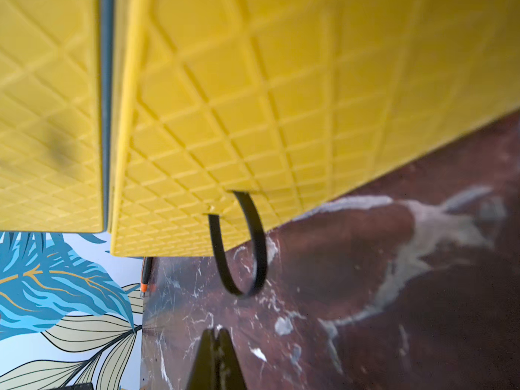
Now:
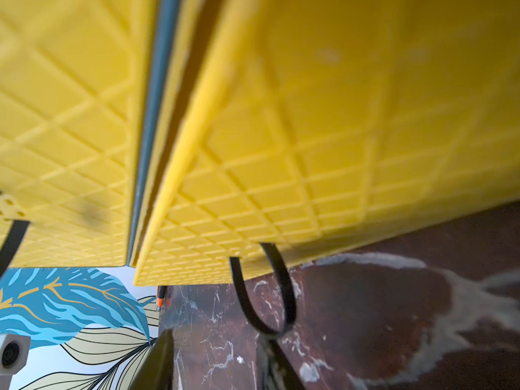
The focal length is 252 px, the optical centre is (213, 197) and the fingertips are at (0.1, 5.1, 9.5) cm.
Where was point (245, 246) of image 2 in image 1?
[220, 198]
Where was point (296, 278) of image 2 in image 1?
[273, 237]
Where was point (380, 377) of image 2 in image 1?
[348, 315]
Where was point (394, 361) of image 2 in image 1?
[361, 297]
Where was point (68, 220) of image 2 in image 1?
[35, 157]
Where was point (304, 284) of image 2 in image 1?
[281, 242]
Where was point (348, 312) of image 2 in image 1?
[320, 260]
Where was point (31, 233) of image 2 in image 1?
out of view
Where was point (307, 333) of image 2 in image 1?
[283, 288]
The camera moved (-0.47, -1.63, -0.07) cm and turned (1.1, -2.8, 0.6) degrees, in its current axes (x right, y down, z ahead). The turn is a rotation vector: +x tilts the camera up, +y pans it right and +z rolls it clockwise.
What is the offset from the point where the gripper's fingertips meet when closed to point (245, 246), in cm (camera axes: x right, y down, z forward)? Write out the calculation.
In image 1: (220, 198)
Lens distortion: small, but non-square pixels can throw off triangulation
Depth by eye ≈ 9.5 cm
Right of the camera = (x - centre x) · depth / focal length = (245 - 213) · 9.5 / 252 = 1.2 cm
Down from the camera = (y - centre y) · depth / focal length = (246 - 197) · 9.5 / 252 = 1.8 cm
From the fingertips = (right, down, depth) - fingertips = (1.2, 1.8, 9.5) - (0.1, 5.1, 9.5) = (1.1, -3.3, 0.0) cm
Between the fingers? no
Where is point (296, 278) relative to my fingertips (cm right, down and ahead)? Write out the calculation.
In image 1: (273, 237)
Lens distortion: small, but non-square pixels can throw off triangulation
Depth by eye ≈ 12.4 cm
Right of the camera ≈ 4.1 cm
Down from the camera ≈ 3.7 cm
From the fingertips = (right, down, depth) - fingertips = (4.1, 3.7, 12.4) - (0.1, 5.1, 9.5) = (4.0, -1.4, 2.9) cm
Between the fingers? no
